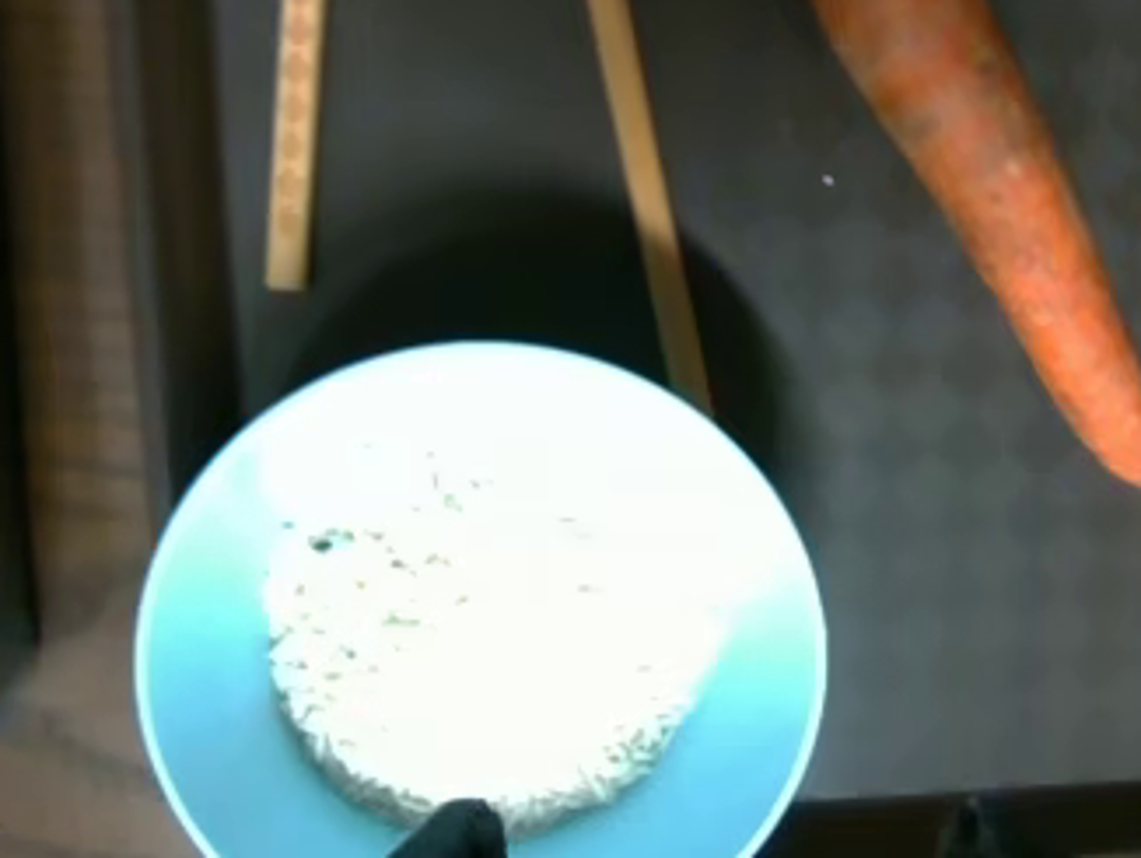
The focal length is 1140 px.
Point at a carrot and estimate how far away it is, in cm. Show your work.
Position in the image: (901, 1)
Edges: (948, 220), (1058, 165)
Size in the image = sqrt((1058 - 948)^2 + (220 - 165)^2) = 123 px
Actual size ≈ 2.3 cm
Depth = focal length * actual size / size in the image = 1140 * 2.3 / 123 = 21.3 cm
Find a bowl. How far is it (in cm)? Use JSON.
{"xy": [495, 400], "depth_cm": 22.3}
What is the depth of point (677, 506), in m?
0.229
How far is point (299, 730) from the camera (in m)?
0.231
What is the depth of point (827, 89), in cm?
23.2
